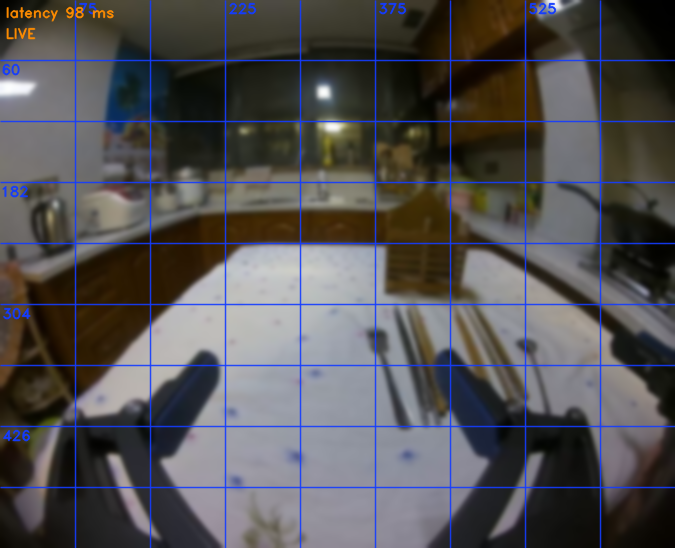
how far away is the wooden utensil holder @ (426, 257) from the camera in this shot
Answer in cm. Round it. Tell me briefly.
42cm from the camera.
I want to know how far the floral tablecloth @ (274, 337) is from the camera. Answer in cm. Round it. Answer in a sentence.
The depth is 32cm.
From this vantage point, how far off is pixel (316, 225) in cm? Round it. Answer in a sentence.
I'd say 145cm.
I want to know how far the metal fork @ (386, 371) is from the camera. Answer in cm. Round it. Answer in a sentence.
The metal fork @ (386, 371) sits about 26cm away.
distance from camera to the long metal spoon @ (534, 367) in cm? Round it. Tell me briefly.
23cm.
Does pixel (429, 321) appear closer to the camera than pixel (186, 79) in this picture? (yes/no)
yes
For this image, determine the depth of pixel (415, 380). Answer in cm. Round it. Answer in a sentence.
It's 25cm away.
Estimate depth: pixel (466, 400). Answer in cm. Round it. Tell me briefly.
Somewhere near 8cm.
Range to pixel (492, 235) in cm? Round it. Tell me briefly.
Somewhere near 76cm.
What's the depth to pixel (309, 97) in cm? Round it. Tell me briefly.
About 179cm from the camera.
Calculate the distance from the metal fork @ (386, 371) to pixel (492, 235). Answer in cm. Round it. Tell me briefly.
Estimated: 76cm.
